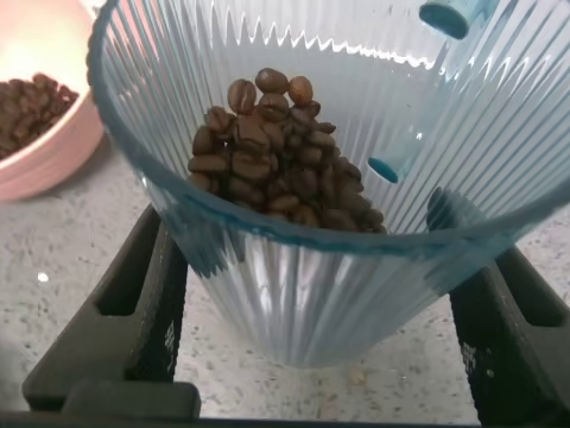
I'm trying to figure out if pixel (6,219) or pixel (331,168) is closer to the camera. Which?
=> pixel (331,168)
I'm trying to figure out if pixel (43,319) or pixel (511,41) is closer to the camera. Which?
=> pixel (511,41)
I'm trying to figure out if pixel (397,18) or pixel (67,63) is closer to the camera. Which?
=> pixel (397,18)
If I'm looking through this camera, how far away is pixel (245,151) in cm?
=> 11.3 cm
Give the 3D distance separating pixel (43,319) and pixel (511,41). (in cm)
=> 25.2 cm
